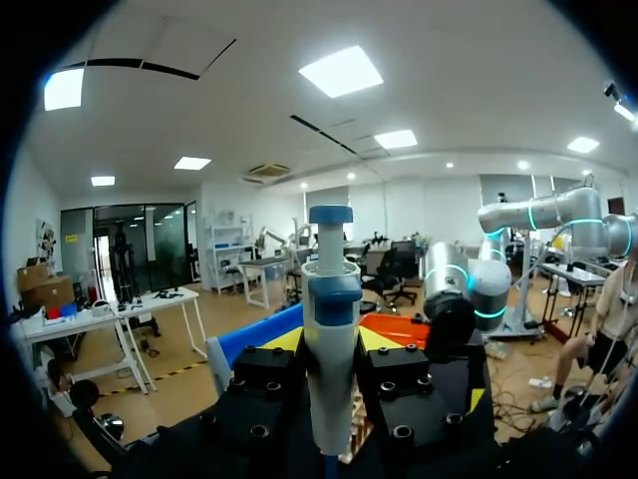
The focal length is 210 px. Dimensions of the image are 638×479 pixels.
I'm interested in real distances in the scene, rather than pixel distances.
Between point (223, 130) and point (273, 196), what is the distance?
3684mm

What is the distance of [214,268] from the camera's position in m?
4.158

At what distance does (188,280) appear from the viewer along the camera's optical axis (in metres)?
4.911

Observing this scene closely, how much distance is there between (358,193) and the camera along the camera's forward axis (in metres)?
5.741

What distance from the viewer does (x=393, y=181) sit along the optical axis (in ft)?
16.943

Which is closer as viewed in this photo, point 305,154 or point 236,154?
point 236,154

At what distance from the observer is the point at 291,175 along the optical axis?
4.778m

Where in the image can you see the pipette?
[331, 299]

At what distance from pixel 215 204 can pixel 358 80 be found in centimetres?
420.0

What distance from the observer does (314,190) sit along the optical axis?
20.400ft

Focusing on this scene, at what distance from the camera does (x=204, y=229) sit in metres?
4.235

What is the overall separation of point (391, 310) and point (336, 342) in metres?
2.913

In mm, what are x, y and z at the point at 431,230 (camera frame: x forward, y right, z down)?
(4837, 2522, -498)

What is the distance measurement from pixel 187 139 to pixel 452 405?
3.486 meters

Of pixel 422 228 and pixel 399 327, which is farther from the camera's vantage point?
pixel 422 228

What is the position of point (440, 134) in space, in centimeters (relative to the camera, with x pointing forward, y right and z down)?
(257.7, 169.4, -177.8)

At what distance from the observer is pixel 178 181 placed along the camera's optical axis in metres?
3.732

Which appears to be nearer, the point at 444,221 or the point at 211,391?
the point at 211,391
